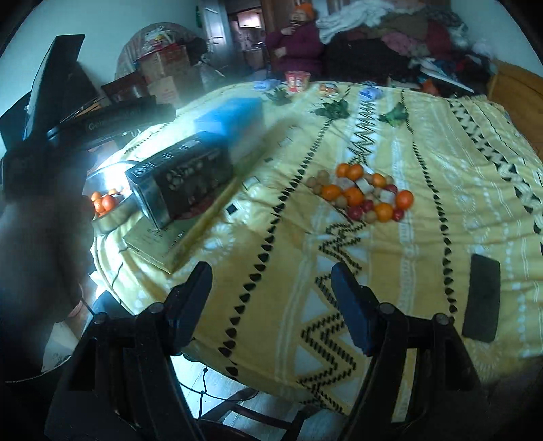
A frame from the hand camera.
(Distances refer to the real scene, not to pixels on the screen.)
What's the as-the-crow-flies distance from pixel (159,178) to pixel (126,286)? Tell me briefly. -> The distance from pixel (159,178) to pixel (126,286) is 19.5 centimeters.
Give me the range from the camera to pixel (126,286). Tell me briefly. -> Looking through the camera, pixel (126,286) is about 28.3 centimeters away.
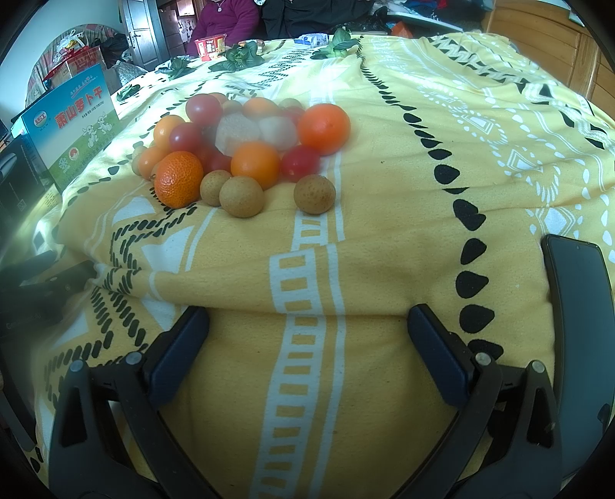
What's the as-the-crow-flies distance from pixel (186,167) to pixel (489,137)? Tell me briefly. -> The distance from pixel (186,167) to pixel (489,137) is 27.1 centimeters.
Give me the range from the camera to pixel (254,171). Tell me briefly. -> Looking through the camera, pixel (254,171) is about 14.2 centimeters away.
